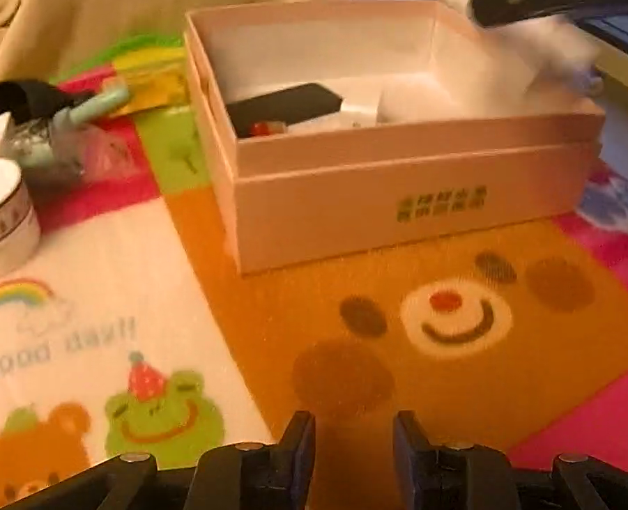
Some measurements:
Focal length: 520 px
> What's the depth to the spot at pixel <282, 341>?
20.9 centimeters
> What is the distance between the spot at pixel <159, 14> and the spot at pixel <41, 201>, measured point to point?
24.1 centimeters
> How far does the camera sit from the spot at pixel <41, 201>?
27.2 centimeters
